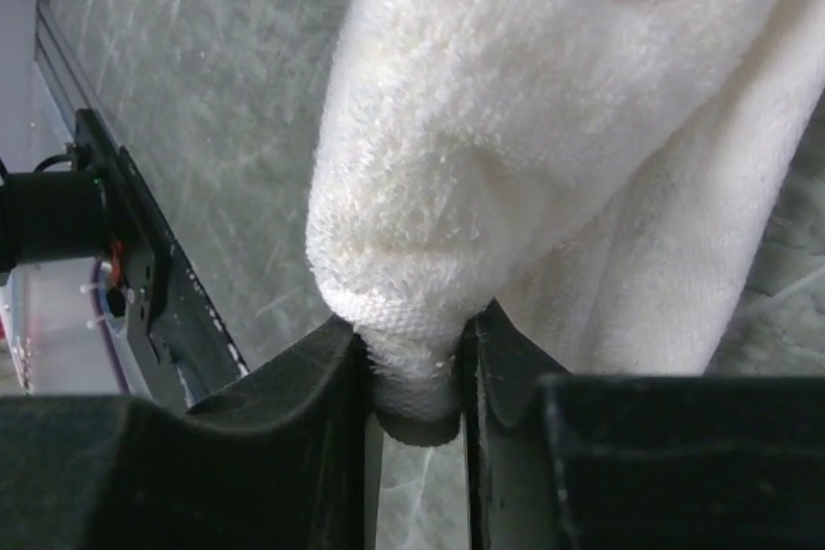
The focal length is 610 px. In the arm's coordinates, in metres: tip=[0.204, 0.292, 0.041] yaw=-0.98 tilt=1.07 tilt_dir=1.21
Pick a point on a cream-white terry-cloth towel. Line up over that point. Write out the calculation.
Cream-white terry-cloth towel: pixel (597, 28)
Spot straight below the gripper: (520, 276)
Gap right in the image ~ 0.051 m
Gap up in the image ~ 0.054 m
Image right, in the arm's axes = (cos(yaw), sin(yaw)) = (cos(-0.98), sin(-0.98)) = (0.557, -0.830)
Image up, in the arm's axes = (-sin(yaw), cos(yaw)) = (0.830, 0.557)
Move = gap right * image right + gap up * image up = 0.051 * (0.557, -0.830) + 0.054 * (0.830, 0.557) = (0.073, -0.012) m
Target = tip + move = (0.204, 0.292) + (0.073, -0.012) = (0.277, 0.280) m
Distance to move = sqrt(0.073**2 + (-0.012)**2) = 0.074 m
Lined up before moving (within 0.02 m)? 0.074 >= 0.02, so no
